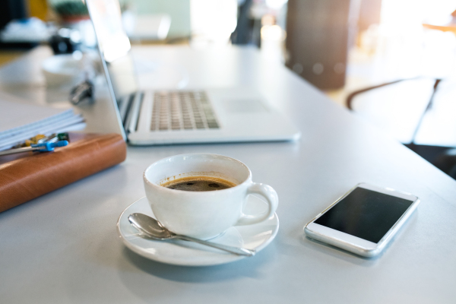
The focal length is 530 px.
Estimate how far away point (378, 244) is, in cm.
46.6
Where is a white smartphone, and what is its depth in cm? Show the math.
Position in the image: (363, 220)
Endpoints: (308, 236), (418, 201)
Size in pixels = sqrt((418 - 308)^2 + (236 - 201)^2) = 115 px
Physical size ≈ 11.0 cm
Depth = focal length * physical size / size in pixels = 530 * 11.0 / 115 = 50.7 cm
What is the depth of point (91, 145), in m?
0.615
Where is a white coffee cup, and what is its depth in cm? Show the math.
Position in the image: (204, 203)
Endpoints: (145, 189), (277, 203)
Size in pixels = sqrt((277 - 145)^2 + (203 - 189)^2) = 133 px
Physical size ≈ 11.5 cm
Depth = focal length * physical size / size in pixels = 530 * 11.5 / 133 = 45.8 cm
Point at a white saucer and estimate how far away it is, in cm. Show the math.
Position in the image: (197, 250)
Endpoints: (123, 241), (277, 233)
Size in pixels = sqrt((277 - 123)^2 + (241 - 233)^2) = 154 px
Physical size ≈ 13.3 cm
Depth = focal length * physical size / size in pixels = 530 * 13.3 / 154 = 45.8 cm
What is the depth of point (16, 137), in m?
0.638
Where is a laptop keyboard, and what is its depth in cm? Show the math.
Position in the image: (182, 112)
Endpoints: (152, 109), (214, 114)
Size in pixels = sqrt((214 - 152)^2 + (114 - 109)^2) = 62 px
Physical size ≈ 9.7 cm
Depth = focal length * physical size / size in pixels = 530 * 9.7 / 62 = 82.9 cm
